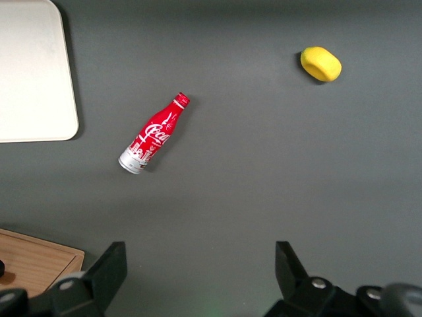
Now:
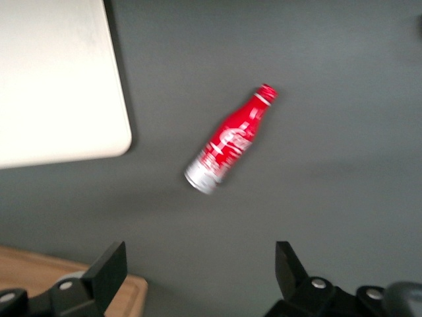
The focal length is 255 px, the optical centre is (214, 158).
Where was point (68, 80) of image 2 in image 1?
[29, 78]
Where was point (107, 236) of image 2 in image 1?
[53, 209]
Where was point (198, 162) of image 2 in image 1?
[128, 149]
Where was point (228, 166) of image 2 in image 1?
[150, 152]
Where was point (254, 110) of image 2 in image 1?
[172, 111]
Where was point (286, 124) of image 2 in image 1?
[201, 125]
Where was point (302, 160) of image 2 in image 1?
[214, 154]
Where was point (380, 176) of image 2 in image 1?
[274, 170]
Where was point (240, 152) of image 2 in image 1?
[160, 142]
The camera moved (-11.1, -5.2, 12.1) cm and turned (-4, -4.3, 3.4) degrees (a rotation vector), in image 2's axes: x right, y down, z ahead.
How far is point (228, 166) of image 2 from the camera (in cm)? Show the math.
Same point in image 1: (150, 152)
Lens distortion: small
Without the rotation = (150, 152) rotated by (4, 4.3, -3.4) degrees = (169, 138)
Disparity in x = 169 - 228 = -59 px
Pixels from centre = 169 - 214 = -45 px
Depth = (focal length · move right - pixels from centre · move ahead) / disparity = (255 · (-11.1) - (-45) · 12.1) / (-59) = (-2830.5 - (-544.5)) / (-59) = -2286 / (-59) = 38.7 cm
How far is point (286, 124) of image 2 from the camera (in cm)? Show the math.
Same point in image 1: (201, 125)
Lens distortion: small
Without the rotation = (201, 125) rotated by (4, 4.3, -3.4) degrees = (218, 107)
Disparity in x = 218 - 286 = -68 px
Pixels from centre = 218 - 214 = 4 px
Depth = (focal length · move right - pixels from centre · move ahead) / disparity = (255 · (-11.1) - 4 · 12.1) / (-68) = (-2830.5 - 48.4) / (-68) = -2878.9 / (-68) = 42.3 cm
